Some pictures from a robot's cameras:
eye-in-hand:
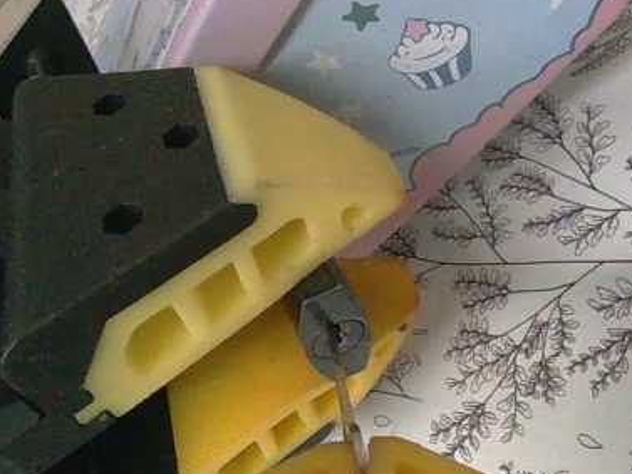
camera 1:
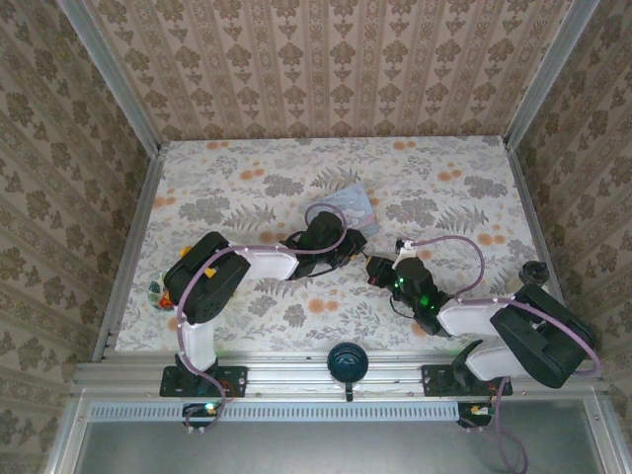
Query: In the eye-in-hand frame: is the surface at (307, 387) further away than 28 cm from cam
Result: No.
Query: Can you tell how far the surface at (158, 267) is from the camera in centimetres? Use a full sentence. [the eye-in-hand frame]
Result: From where the picture was taken, the surface at (158, 267) is about 9.0 cm away.
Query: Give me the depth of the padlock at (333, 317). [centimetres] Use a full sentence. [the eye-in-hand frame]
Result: The depth of the padlock at (333, 317) is 12.2 cm.
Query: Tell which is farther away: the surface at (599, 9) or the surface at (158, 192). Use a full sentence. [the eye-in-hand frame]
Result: Checking the surface at (599, 9) against the surface at (158, 192), the farther from the camera turns out to be the surface at (599, 9).
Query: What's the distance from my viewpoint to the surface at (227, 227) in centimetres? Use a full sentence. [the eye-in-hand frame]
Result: The surface at (227, 227) sits 9.3 cm from the camera.
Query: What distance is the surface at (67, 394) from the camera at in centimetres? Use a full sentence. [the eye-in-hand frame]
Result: Along the camera's viewing axis, the surface at (67, 394) is 9.2 cm out.
